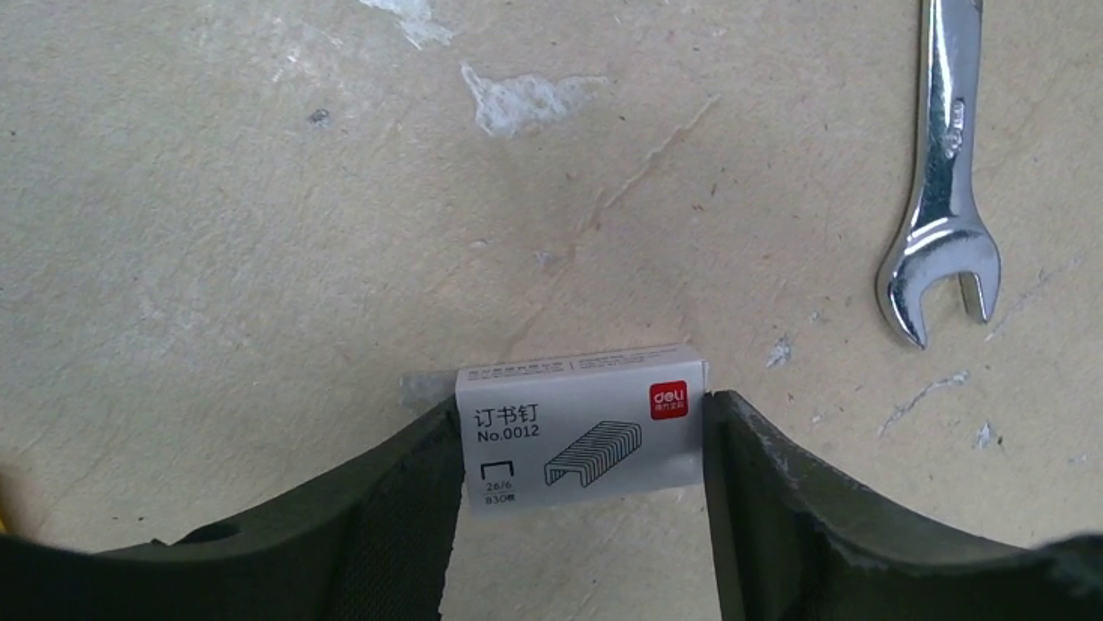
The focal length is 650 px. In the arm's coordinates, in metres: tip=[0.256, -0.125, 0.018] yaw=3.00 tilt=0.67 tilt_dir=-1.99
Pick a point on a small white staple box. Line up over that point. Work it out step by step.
Small white staple box: pixel (579, 424)
Going straight down, the gripper lands at: (596, 405)
Error right in the image ≈ -0.005 m
Error up in the image ≈ -0.001 m
Image right, in the arm's axes = (cos(yaw), sin(yaw)) = (cos(3.00), sin(3.00)) = (-0.990, 0.141)
Image up, in the arm's axes = (-sin(yaw), cos(yaw)) = (-0.141, -0.990)
Move = error right × image right + error up × image up = -0.005 × (-0.990, 0.141) + (-0.001) × (-0.141, -0.990) = (0.005, 0.000) m
New position = tip + move = (0.256, -0.125) + (0.005, 0.000) = (0.261, -0.125) m
Distance to move = √(0.005² + 0.000²) = 0.005 m
Lined up to begin with (within 0.02 m)? 0.005 < 0.02, so yes
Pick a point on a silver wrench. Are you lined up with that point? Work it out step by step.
Silver wrench: pixel (945, 245)
Going straight down, the gripper lands at: (596, 405)
Error right in the image ≈ 0.089 m
Error up in the image ≈ 0.036 m
Image right, in the arm's axes = (cos(yaw), sin(yaw)) = (cos(3.00), sin(3.00)) = (-0.990, 0.141)
Image up, in the arm's axes = (-sin(yaw), cos(yaw)) = (-0.141, -0.990)
Move = error right × image right + error up × image up = 0.089 × (-0.990, 0.141) + 0.036 × (-0.141, -0.990) = (-0.093, -0.023) m
New position = tip + move = (0.256, -0.125) + (-0.093, -0.023) = (0.163, -0.148) m
Distance to move = √((-0.093)² + (-0.023)²) = 0.096 m
Lined up (within 0.02 m)? 0.096 ≥ 0.02, so no
